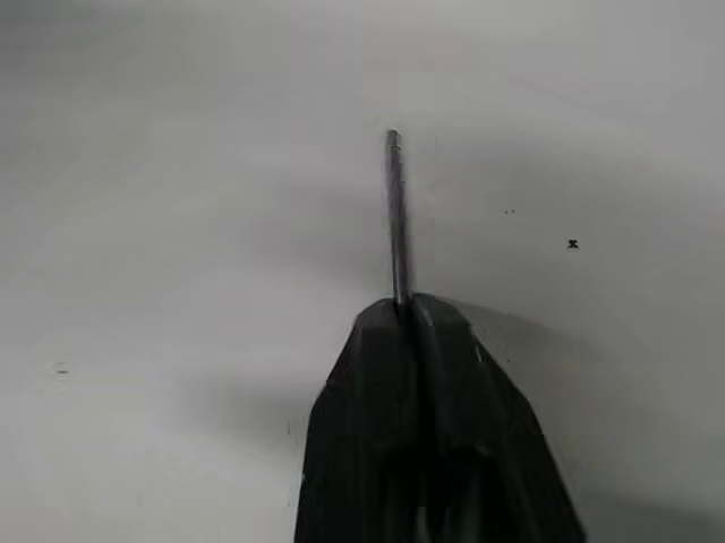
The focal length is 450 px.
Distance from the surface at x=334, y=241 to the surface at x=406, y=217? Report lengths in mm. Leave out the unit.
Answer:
19
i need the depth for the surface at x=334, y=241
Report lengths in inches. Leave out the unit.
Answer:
4.4
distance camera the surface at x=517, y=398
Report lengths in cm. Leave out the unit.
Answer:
6.8
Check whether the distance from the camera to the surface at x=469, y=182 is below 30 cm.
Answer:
yes
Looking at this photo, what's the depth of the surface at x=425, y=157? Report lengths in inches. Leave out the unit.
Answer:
4.6
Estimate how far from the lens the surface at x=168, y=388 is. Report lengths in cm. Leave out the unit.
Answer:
10.7
